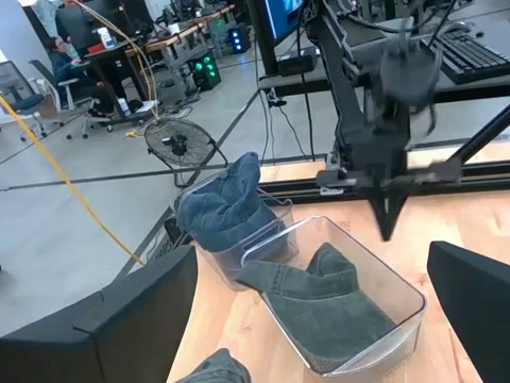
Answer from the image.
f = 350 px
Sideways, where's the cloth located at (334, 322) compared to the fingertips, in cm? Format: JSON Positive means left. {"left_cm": -5.7}
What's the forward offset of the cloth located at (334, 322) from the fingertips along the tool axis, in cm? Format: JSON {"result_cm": 23.5}
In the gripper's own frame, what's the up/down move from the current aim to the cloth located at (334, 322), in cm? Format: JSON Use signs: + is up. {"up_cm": -22.6}
